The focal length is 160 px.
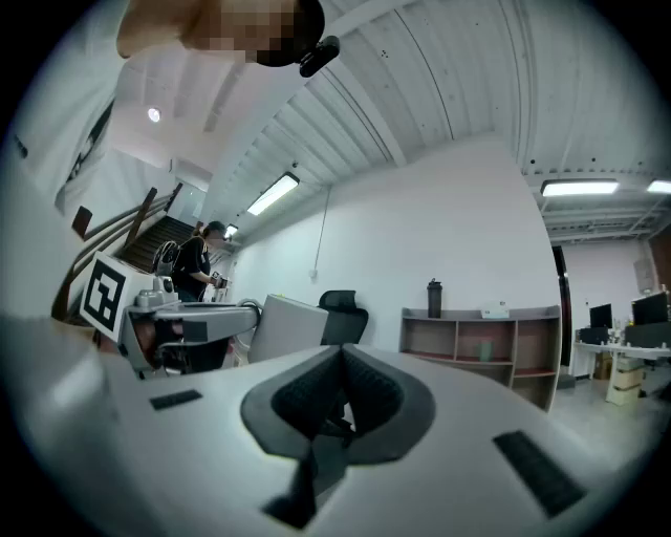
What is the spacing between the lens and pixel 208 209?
2532 mm

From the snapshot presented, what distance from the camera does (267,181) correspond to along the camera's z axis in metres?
2.137

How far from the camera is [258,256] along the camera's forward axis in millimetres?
3009

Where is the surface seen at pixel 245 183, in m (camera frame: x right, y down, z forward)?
(-1.478, -1.357, 2.165)

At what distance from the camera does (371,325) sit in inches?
43.86

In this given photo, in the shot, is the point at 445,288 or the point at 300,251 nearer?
the point at 445,288

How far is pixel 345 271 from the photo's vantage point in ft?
4.724

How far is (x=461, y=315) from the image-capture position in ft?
2.470

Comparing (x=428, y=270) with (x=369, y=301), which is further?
(x=369, y=301)

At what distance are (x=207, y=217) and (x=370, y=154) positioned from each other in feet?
11.385

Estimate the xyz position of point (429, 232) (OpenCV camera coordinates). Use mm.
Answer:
(667, -255, 1046)

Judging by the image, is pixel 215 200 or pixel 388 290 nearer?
pixel 388 290

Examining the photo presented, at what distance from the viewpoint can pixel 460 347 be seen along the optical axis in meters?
0.701

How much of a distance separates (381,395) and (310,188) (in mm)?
2506

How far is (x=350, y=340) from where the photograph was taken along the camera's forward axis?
1.047 m

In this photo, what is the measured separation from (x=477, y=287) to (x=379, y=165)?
5.219 ft

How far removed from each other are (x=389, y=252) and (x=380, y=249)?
0.307 ft
